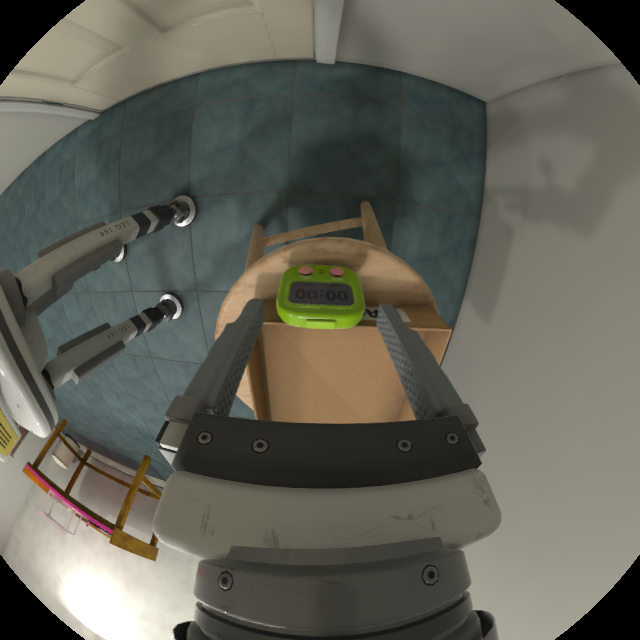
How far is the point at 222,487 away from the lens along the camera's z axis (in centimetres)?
4.0

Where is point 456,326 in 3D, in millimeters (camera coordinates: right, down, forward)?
(497, 24, 774)

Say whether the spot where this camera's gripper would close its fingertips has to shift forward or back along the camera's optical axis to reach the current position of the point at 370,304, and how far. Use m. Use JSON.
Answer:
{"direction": "forward", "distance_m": 0.078}

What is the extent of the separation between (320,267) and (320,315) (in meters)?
0.065

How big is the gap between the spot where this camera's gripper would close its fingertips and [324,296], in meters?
0.023

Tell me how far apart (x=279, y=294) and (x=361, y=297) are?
0.215ft

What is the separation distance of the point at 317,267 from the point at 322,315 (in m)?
0.065

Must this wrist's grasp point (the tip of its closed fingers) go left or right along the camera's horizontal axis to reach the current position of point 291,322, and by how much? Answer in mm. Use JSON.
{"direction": "left", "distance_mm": 22}

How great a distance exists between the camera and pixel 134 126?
16.73 inches

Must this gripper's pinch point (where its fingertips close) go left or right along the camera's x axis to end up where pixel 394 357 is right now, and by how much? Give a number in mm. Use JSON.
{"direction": "right", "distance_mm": 41}

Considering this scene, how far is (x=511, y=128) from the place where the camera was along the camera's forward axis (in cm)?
35.5

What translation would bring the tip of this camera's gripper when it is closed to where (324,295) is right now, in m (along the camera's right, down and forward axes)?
(0.002, -0.013, 0.020)

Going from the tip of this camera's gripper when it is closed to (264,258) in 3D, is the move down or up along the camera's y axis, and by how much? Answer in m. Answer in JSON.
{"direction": "up", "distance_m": 0.056}

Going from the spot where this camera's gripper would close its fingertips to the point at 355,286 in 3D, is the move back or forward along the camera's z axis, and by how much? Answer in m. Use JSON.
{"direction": "forward", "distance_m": 0.032}

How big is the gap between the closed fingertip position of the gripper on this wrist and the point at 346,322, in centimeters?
2.2

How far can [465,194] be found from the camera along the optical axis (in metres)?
0.569

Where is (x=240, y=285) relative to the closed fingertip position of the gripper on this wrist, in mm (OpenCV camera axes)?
(-84, -30, 70)

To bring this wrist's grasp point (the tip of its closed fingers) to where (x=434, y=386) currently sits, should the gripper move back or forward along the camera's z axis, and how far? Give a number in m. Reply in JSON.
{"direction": "back", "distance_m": 0.080}

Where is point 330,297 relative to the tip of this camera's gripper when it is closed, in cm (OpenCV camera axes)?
(0.7, -1.2, 1.8)

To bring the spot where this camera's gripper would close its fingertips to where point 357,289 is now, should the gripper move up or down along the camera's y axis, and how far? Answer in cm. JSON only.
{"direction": "up", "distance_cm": 2.0}
